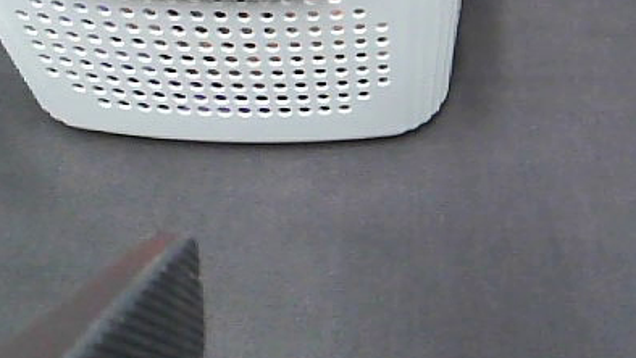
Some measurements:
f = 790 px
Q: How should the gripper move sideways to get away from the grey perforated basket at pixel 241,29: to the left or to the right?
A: right
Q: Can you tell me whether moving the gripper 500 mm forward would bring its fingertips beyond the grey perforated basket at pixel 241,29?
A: Yes
